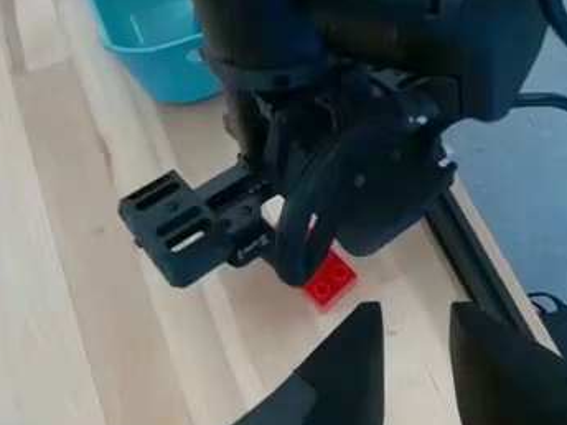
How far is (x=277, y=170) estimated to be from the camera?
24.5 centimetres

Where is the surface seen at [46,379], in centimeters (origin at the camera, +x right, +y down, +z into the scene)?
(-14.7, 10.6, 35.6)

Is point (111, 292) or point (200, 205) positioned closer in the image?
point (200, 205)

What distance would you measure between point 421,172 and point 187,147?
0.24 m

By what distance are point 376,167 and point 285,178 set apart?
0.05 m

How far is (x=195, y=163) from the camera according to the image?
410mm

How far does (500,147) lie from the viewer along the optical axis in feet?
4.16

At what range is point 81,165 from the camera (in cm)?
41.9

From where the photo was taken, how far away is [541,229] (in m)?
1.17

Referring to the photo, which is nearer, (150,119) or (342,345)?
(342,345)

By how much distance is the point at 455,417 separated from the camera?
1.045ft

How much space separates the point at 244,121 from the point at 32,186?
9.26 inches

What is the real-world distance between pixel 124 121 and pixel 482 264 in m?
0.28

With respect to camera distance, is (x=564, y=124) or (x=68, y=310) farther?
(x=564, y=124)

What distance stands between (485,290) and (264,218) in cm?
16.4

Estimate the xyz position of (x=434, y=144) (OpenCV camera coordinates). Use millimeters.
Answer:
(64, -29, 220)

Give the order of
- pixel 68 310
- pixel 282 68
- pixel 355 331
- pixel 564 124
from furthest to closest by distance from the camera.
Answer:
pixel 564 124
pixel 68 310
pixel 282 68
pixel 355 331

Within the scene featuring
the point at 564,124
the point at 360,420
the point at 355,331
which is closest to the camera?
the point at 360,420

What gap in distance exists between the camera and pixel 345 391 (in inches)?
2.61

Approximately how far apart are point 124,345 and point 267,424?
12.69 inches

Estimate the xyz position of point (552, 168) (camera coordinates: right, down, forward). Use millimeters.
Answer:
(656, -109, 1230)

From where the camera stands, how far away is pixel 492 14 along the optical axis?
0.501 ft

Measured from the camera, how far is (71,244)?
0.39 metres
